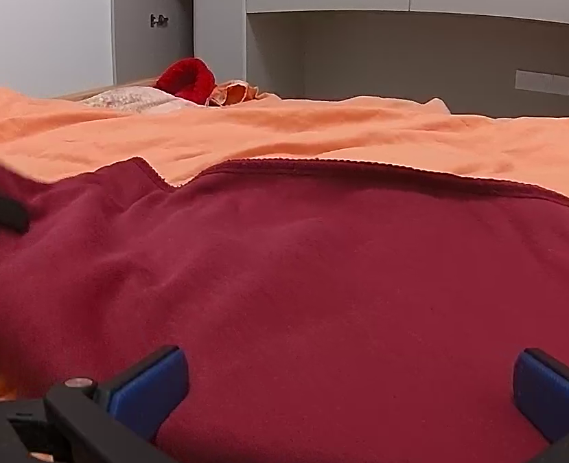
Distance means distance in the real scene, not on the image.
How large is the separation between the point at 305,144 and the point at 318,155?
21mm

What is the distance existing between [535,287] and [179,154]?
440 mm

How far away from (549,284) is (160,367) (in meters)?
0.199

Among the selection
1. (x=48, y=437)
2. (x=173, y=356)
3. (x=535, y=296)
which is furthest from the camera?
(x=535, y=296)

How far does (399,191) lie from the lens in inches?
13.04

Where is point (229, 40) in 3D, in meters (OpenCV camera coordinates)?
(-0.254, -0.823, 2.113)

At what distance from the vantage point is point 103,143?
61.9 centimetres

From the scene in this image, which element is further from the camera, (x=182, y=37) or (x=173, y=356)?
(x=182, y=37)

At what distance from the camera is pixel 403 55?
229.6 cm

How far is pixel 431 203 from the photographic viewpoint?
1.039 ft

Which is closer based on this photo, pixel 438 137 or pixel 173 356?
pixel 173 356

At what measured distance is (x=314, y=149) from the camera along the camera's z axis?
535mm

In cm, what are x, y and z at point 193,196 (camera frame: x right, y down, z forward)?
(-6.9, -2.6, 38.0)

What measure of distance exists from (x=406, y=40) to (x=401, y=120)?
181.0cm

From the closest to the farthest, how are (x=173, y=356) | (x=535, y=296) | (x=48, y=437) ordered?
(x=48, y=437), (x=173, y=356), (x=535, y=296)

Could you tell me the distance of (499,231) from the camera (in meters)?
0.282

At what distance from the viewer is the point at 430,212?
1.007 feet

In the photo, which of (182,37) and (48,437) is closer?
(48,437)

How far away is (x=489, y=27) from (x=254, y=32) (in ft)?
3.477

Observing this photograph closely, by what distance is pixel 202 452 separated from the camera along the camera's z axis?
131 mm

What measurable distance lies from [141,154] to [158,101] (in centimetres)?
62.0

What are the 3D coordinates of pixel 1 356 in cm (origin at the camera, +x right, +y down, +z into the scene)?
(-13.1, 5.5, 20.3)

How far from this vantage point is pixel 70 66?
6.455ft
